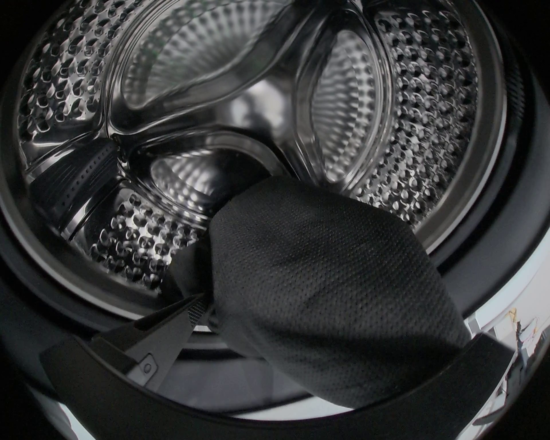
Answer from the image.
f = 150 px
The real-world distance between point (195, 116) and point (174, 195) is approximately sixteen centimetres.
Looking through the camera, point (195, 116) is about sixteen centimetres away.
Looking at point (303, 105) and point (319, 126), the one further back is point (319, 126).
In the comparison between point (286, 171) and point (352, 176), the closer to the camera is point (286, 171).
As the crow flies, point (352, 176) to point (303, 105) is twenty centimetres.
